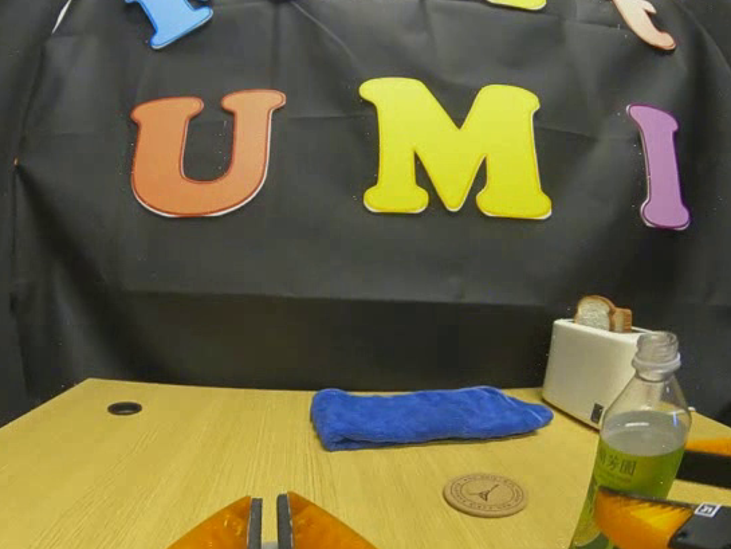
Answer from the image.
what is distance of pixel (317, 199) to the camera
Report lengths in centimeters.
73.8 centimeters
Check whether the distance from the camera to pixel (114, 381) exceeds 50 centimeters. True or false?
True
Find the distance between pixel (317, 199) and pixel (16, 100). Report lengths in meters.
0.743 meters
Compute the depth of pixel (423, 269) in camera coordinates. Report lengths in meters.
0.724 meters
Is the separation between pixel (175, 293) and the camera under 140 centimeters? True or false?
True
